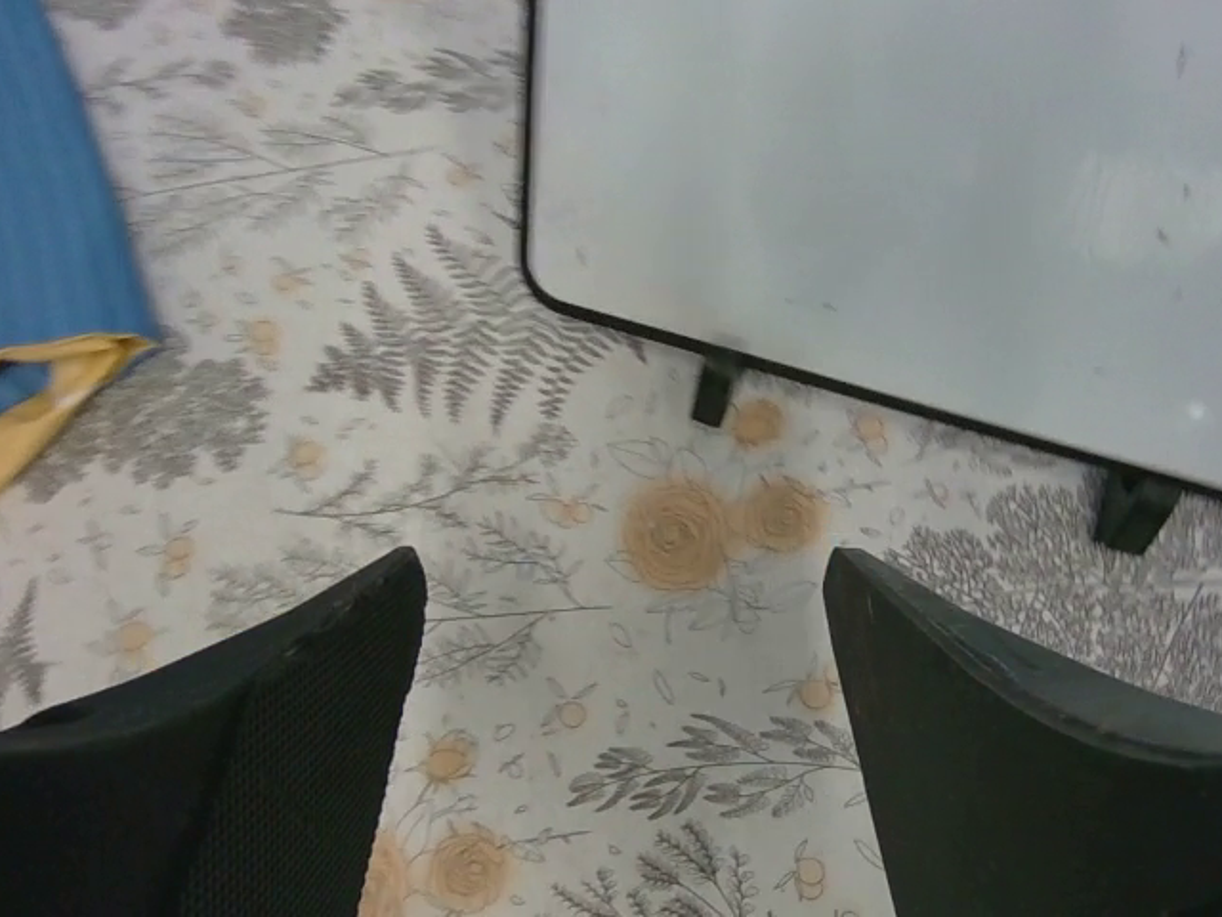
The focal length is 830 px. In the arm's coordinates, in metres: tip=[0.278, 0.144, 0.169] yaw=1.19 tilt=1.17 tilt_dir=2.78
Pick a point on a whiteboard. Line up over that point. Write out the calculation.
Whiteboard: pixel (1054, 214)
Where the gripper would land: (656, 645)
Offset right in the image ≈ 0.124 m
Offset up in the image ≈ 0.116 m
Image right, in the arm's axes = (cos(yaw), sin(yaw)) = (cos(1.19), sin(1.19)) = (0.372, 0.928)
Image up, in the arm's axes = (-sin(yaw), cos(yaw)) = (-0.928, 0.372)
Move = offset right × image right + offset up × image up = 0.124 × (0.372, 0.928) + 0.116 × (-0.928, 0.372) = (-0.062, 0.158) m
New position = tip + move = (0.278, 0.144) + (-0.062, 0.158) = (0.216, 0.302) m
Length of the move = √((-0.062)² + 0.158²) = 0.170 m
Lined up to begin with (within 0.02 m)? 0.170 ≥ 0.02, so no
